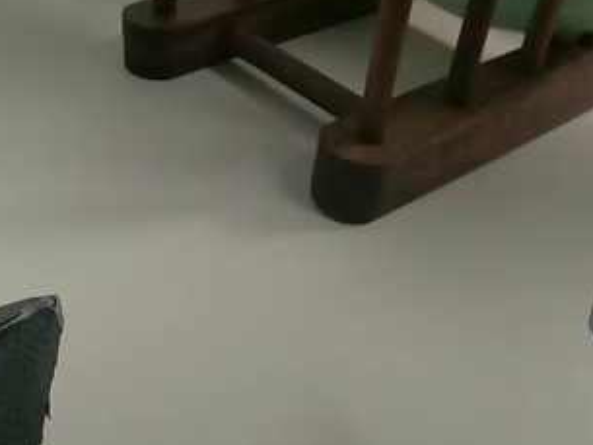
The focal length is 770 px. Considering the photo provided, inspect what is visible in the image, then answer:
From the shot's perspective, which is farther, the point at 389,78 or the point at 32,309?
the point at 389,78

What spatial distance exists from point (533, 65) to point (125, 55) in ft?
0.419

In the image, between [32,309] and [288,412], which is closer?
[32,309]

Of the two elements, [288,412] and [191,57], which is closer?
[288,412]

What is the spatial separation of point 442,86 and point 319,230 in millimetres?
61

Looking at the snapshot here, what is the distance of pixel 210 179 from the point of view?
20.9 cm

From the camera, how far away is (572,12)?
239 mm

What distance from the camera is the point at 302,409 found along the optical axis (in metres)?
0.150

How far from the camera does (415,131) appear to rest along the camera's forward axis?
0.205 meters

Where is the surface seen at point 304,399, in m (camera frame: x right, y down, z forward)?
(0.001, 0.035, 0.152)

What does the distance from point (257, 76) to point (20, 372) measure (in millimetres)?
185

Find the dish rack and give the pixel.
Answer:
(413, 78)

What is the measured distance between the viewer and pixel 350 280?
185 mm

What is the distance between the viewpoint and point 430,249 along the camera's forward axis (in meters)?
0.198

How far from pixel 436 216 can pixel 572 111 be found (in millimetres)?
76

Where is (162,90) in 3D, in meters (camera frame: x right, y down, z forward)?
(-0.043, -0.042, 0.244)

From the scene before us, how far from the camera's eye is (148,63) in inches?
9.61

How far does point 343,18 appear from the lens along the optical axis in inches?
11.61
